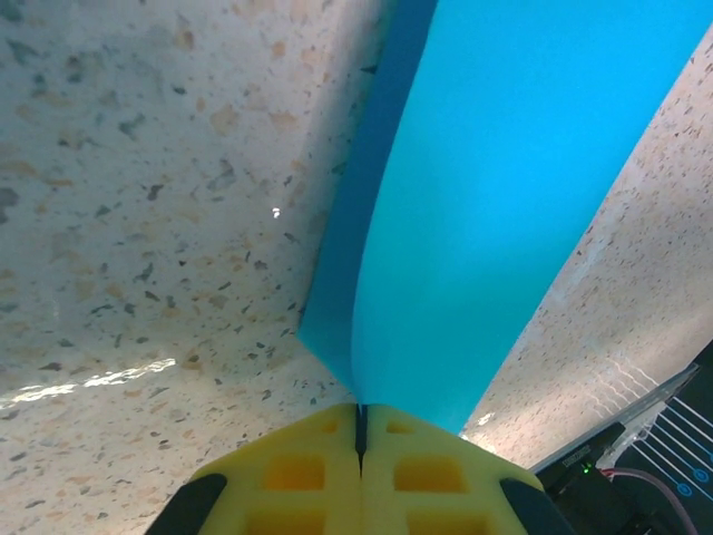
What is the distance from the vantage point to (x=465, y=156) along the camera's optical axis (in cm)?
9.2

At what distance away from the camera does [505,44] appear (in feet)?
0.271

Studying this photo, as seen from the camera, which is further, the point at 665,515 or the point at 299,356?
the point at 665,515

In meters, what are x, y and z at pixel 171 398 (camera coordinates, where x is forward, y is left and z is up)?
(0.088, 0.038, -0.027)

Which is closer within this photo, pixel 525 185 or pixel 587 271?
pixel 525 185

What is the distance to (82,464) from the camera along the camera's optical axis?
3.38 inches

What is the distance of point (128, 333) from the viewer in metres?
0.074

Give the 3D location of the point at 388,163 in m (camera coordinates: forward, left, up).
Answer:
(0.077, -0.006, 0.018)

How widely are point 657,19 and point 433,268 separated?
0.081 meters

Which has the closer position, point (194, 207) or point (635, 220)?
point (194, 207)

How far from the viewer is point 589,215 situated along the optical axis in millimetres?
141

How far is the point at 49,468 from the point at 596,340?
0.245 metres

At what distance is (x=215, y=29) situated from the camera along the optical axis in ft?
0.179

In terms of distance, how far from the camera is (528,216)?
0.394 ft

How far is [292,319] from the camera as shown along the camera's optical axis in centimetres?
9.4

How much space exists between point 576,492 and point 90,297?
18.49 inches

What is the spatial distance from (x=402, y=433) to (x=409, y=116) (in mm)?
56
